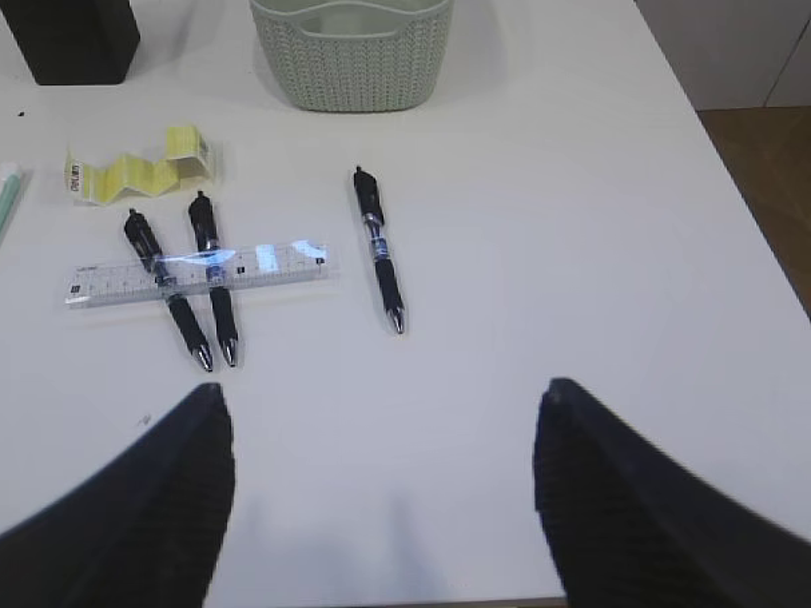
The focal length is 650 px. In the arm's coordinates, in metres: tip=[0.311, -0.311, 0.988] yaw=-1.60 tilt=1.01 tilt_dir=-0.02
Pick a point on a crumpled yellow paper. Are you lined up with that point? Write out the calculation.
Crumpled yellow paper: at (136, 170)
Going straight down, the gripper lands at: (378, 579)
Error right in the picture ≈ -0.171 m
Error up in the picture ≈ 0.274 m
Picture right, in the arm's axes = (cos(yaw), sin(yaw)) = (cos(-1.60), sin(-1.60)) = (-0.029, -1.000)
Picture up, in the arm's axes = (-sin(yaw), cos(yaw)) = (1.000, -0.029)
Move = error right × picture right + error up × picture up = -0.171 × (-0.029, -1.000) + 0.274 × (1.000, -0.029) = (0.279, 0.163) m
New position = tip + move = (0.311, -0.311) + (0.279, 0.163) = (0.590, -0.148) m
Length of the move = √(0.279² + 0.163²) = 0.323 m
Lined up (within 0.02 m)? 0.323 ≥ 0.02, so no
